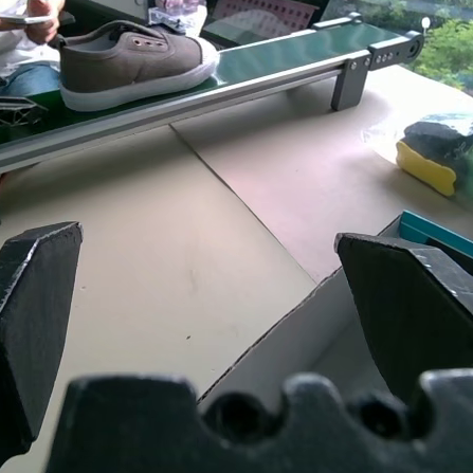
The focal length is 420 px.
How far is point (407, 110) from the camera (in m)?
0.554
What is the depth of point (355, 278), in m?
0.097
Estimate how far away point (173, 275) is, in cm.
32.9
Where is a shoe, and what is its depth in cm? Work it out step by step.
Pixel: (125, 62)
Edges: (128, 22), (146, 98)
Size in the image = √((146 - 128)² + (98 - 22)²) = 78 px
Actual size ≈ 7.1 cm
Depth = focal length × actual size / size in the image = 420 × 7.1 / 78 = 38.2 cm
